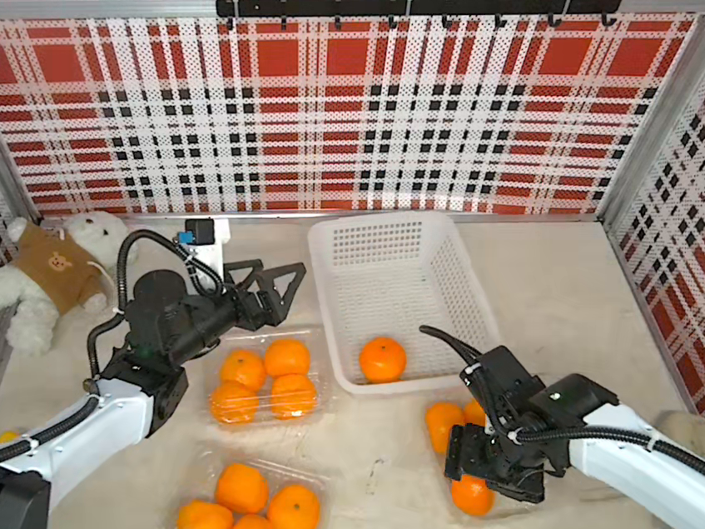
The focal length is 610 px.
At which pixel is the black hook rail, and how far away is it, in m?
(282, 7), 0.893 m
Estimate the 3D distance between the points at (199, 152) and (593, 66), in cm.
71.1
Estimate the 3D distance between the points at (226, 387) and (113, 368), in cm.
28.9
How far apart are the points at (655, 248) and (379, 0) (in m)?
0.688
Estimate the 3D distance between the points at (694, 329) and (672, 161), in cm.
29.9
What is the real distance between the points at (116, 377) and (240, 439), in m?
0.340
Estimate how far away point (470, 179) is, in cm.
123.1
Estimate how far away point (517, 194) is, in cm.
125.5
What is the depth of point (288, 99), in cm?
108.0
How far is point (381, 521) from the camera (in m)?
0.865
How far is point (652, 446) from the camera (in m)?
0.522
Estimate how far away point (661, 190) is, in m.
1.111
